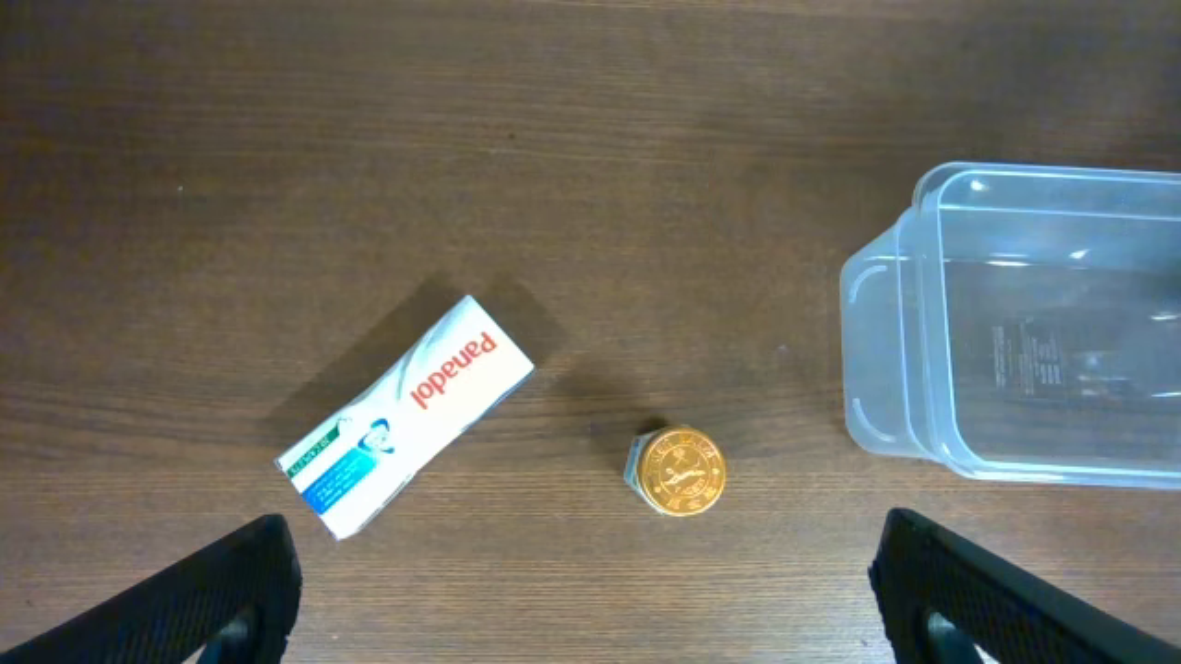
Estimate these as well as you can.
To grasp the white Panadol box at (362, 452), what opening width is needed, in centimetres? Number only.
5
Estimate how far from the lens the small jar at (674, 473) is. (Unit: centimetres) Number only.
27
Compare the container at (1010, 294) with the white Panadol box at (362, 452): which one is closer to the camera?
white Panadol box
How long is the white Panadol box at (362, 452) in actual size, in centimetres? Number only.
12
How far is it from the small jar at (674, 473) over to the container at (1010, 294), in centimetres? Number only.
24
